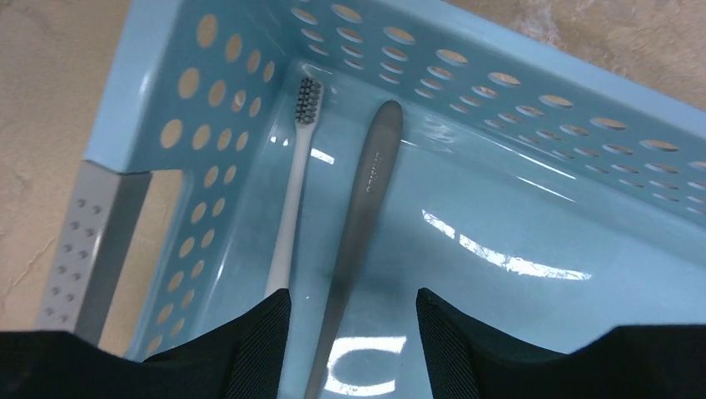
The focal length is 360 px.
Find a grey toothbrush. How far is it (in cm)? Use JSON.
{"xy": [365, 192], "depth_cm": 16.3}
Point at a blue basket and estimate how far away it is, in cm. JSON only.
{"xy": [500, 83], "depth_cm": 9.8}
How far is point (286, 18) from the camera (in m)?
0.115
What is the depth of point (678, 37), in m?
0.154
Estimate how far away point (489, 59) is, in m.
0.087
